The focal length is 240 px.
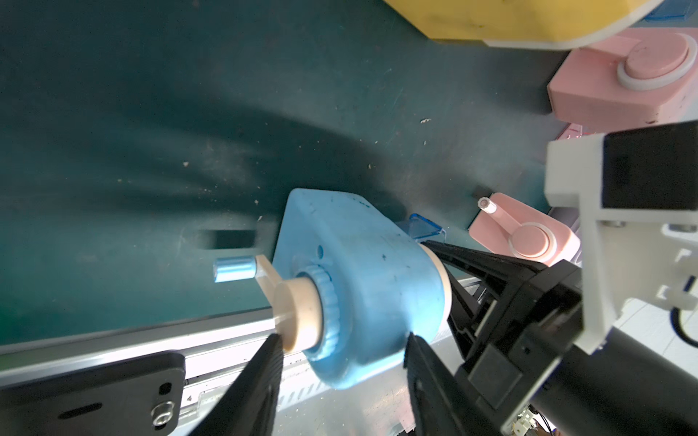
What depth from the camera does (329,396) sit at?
0.291 metres

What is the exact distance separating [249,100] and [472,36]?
101 mm

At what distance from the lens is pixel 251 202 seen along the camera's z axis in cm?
12.5

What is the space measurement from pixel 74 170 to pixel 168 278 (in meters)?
0.058

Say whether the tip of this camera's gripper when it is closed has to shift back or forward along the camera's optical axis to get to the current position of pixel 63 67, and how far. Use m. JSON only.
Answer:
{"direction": "back", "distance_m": 0.021}

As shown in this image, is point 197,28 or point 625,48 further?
point 625,48

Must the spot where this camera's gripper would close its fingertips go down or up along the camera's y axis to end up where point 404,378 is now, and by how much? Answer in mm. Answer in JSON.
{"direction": "down", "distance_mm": 214}

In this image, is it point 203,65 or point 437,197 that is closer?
point 203,65

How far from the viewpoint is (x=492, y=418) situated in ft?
0.391

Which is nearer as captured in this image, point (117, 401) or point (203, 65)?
point (203, 65)

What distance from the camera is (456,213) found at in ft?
0.773

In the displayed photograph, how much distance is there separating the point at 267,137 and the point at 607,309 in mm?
164

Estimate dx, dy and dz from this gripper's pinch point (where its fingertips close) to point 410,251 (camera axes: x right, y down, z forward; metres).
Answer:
(0.029, -0.035, 0.014)

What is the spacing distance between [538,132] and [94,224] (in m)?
0.340

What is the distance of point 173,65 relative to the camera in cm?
8.6

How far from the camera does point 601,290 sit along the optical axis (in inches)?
4.01

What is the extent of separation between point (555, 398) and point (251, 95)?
198 millimetres

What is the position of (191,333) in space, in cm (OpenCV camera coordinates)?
(-9.1, 6.7, 14.4)

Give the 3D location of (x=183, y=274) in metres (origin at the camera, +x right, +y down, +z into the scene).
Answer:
(-0.083, 0.029, 0.125)

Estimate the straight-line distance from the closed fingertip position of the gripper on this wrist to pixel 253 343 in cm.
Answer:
11.0

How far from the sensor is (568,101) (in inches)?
8.39

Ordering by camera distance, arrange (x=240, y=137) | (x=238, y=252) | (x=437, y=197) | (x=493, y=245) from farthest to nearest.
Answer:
(x=493, y=245)
(x=437, y=197)
(x=238, y=252)
(x=240, y=137)

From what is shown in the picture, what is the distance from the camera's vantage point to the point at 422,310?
0.321 ft

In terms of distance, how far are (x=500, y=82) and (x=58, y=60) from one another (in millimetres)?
233

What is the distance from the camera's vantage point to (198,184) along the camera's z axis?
0.109m

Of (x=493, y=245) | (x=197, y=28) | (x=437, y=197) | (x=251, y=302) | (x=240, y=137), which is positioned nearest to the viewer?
(x=197, y=28)

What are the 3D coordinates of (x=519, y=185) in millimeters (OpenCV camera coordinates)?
(200, -31, 281)
